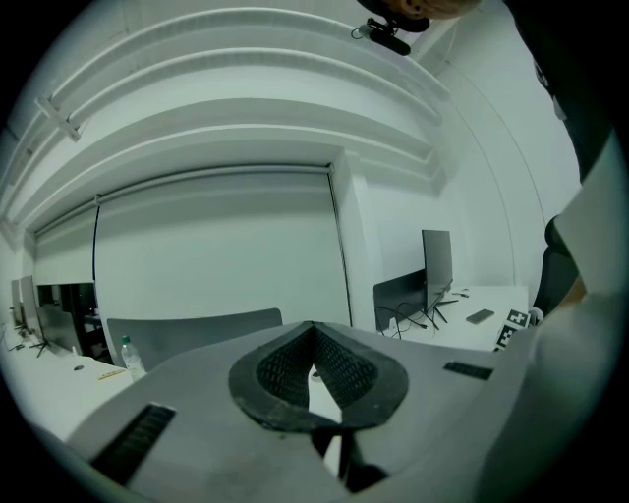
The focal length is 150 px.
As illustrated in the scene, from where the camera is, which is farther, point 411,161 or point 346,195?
point 411,161

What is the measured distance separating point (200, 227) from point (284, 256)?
19.81 inches

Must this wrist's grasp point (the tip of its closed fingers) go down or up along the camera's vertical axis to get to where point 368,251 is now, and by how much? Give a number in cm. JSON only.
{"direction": "up", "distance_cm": 4.2}

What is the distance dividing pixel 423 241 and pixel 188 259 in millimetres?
1142

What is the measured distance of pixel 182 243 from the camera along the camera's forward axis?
661 millimetres

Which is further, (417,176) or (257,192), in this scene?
(417,176)

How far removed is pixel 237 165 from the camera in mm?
781

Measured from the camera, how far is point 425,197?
3.319 ft

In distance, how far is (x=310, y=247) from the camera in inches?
34.31

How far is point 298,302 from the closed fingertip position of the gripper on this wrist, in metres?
0.74

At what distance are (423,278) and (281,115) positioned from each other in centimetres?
129.7

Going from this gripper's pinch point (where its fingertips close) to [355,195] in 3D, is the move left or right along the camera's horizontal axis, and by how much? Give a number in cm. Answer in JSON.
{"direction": "right", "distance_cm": 22.7}

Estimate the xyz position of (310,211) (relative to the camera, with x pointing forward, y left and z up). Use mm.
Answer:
(902, 14, 238)

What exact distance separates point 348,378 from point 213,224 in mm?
897

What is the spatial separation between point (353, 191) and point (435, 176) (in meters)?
1.05

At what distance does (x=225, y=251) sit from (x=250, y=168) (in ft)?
1.70

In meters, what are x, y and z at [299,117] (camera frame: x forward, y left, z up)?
(0.722, 0.079, 0.811)

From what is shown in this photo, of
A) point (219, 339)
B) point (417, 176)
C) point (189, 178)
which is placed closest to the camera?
point (219, 339)

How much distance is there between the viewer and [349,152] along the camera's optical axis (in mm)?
794

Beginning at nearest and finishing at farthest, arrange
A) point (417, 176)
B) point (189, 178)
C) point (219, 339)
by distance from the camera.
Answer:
point (219, 339)
point (189, 178)
point (417, 176)

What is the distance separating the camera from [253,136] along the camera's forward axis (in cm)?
62.8

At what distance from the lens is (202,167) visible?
716 millimetres

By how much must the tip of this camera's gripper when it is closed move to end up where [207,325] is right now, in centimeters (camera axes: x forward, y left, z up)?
(31.4, 37.5, -21.5)

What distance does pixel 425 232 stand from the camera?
0.54m

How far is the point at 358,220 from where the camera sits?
765 mm

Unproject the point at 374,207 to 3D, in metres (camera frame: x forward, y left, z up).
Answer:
(0.806, -0.365, 0.246)
